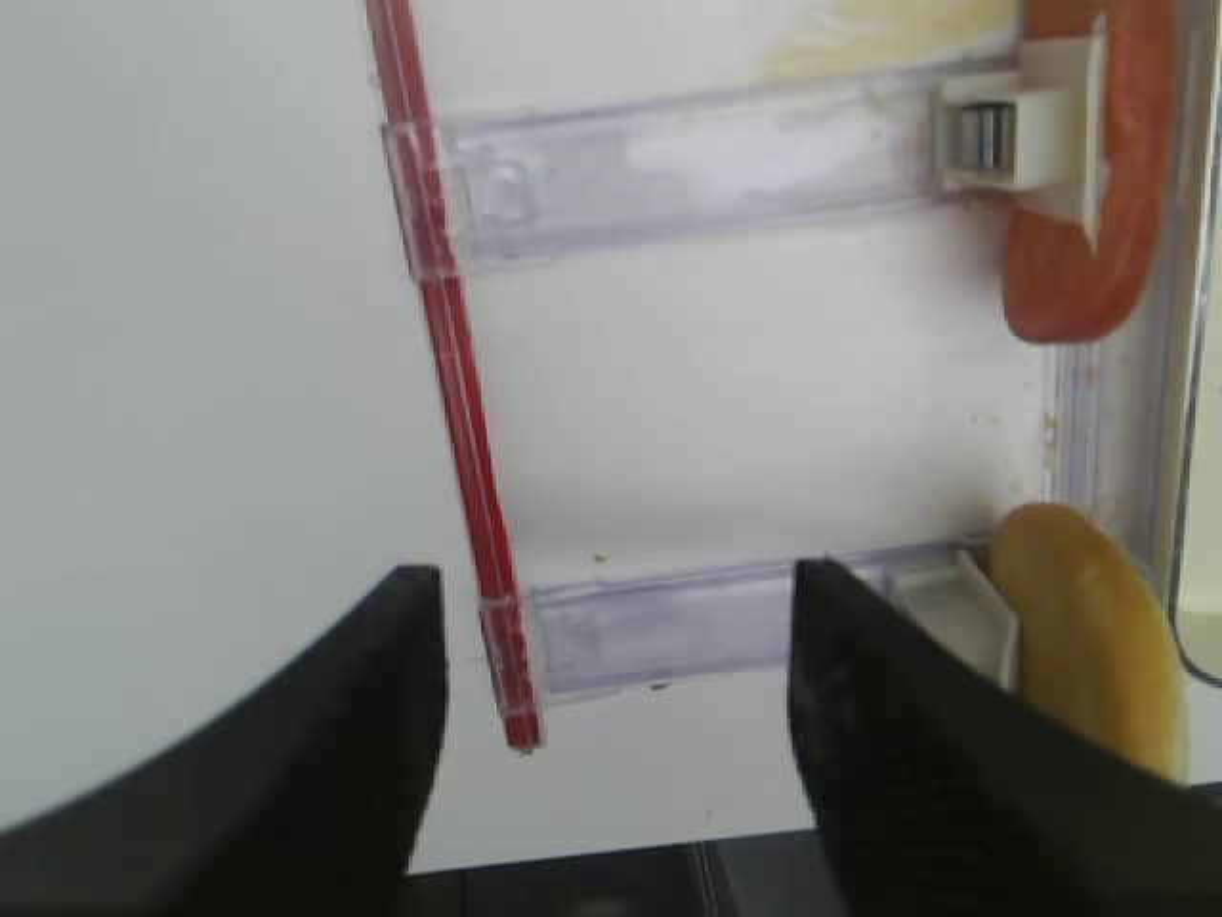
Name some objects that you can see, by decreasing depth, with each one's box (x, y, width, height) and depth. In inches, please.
1. clear plastic strip: [529, 543, 441, 160], 11.1 in
2. clear plastic strip: [1046, 344, 58, 170], 10.4 in
3. white plastic bracket: [895, 552, 125, 141], 10.1 in
4. red stick: [367, 0, 175, 751], 9.3 in
5. clear plastic strip: [386, 59, 628, 218], 9.3 in
6. orange oval object: [1004, 0, 176, 344], 8.1 in
7. yellow oval object: [991, 504, 195, 275], 7.7 in
8. white plastic bracket: [936, 21, 171, 225], 7.6 in

